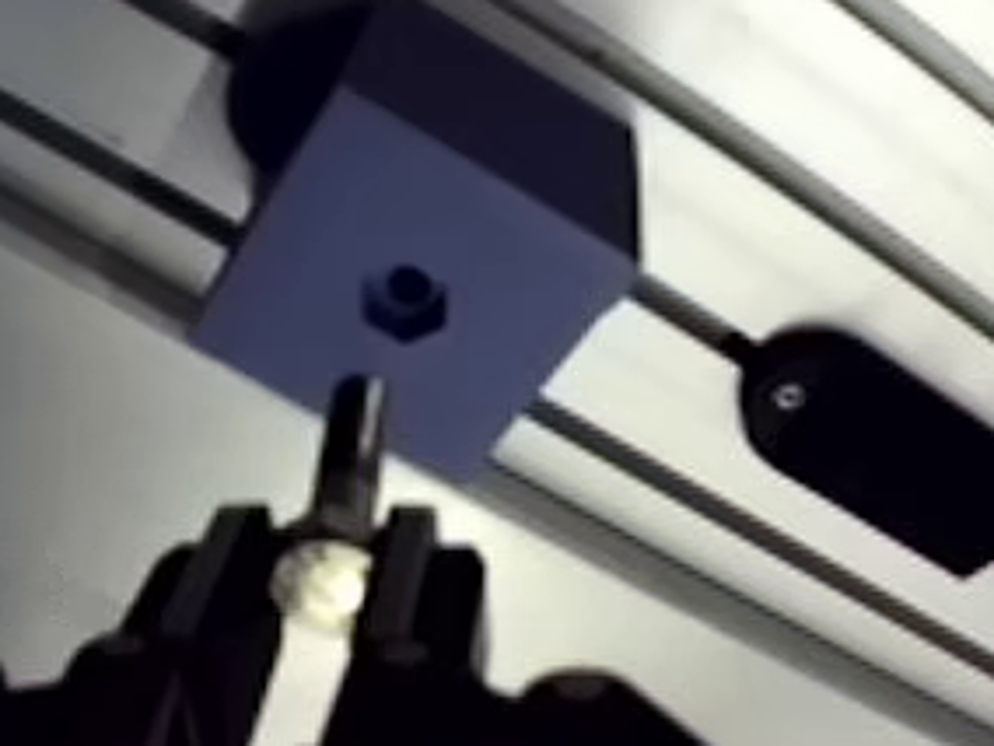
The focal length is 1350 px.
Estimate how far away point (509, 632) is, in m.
0.432
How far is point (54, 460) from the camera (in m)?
0.393
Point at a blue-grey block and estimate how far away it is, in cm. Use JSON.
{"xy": [453, 176], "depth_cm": 27.4}
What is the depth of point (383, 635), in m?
0.138
